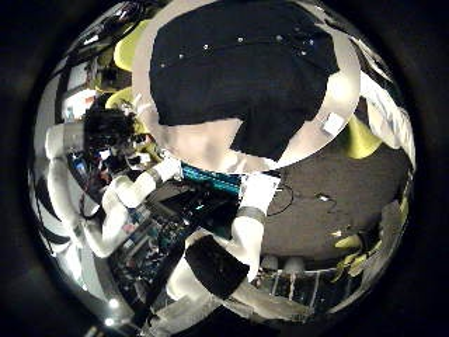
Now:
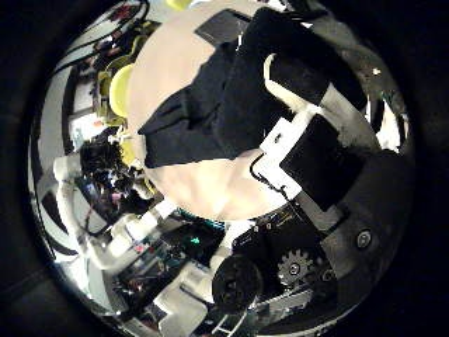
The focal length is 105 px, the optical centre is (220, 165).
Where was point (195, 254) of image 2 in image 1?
[204, 222]
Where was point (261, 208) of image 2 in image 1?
[302, 150]
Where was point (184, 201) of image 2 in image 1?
[197, 152]
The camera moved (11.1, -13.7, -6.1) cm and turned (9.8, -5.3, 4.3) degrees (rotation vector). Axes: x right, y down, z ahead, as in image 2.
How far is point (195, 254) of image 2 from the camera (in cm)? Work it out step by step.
Match in image 1: (204, 222)
Lens distortion: too large to triangulate
Estimated depth: about 40.7 cm
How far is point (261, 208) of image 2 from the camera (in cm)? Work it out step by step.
Match in image 1: (302, 150)
Lens distortion: too large to triangulate
Estimated depth: about 26.9 cm
